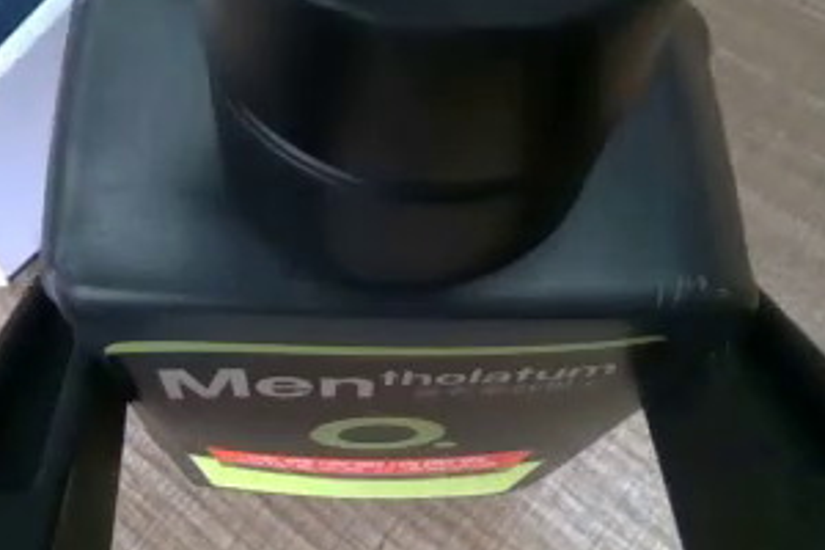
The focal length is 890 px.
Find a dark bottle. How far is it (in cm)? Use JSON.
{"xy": [391, 196], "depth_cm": 6.3}
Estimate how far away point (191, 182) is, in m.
0.08
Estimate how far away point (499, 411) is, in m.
0.10
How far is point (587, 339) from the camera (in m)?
0.08
